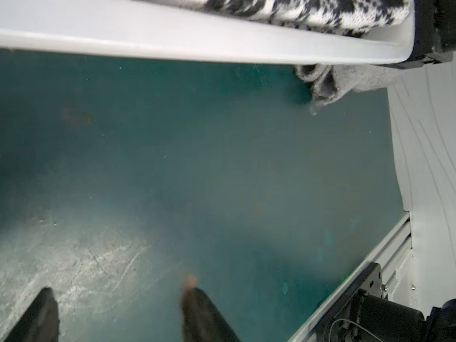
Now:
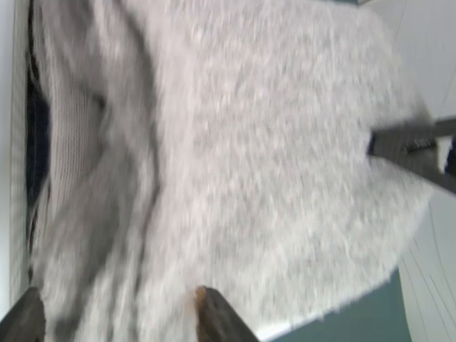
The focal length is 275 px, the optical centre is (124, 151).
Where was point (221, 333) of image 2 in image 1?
on the gripper
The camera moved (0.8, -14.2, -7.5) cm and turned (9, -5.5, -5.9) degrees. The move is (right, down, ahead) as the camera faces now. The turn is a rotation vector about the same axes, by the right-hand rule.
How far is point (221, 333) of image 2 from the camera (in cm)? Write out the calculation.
Same point in image 1: it moves with the camera, so can't triangulate
Depth ≈ 7.2 cm
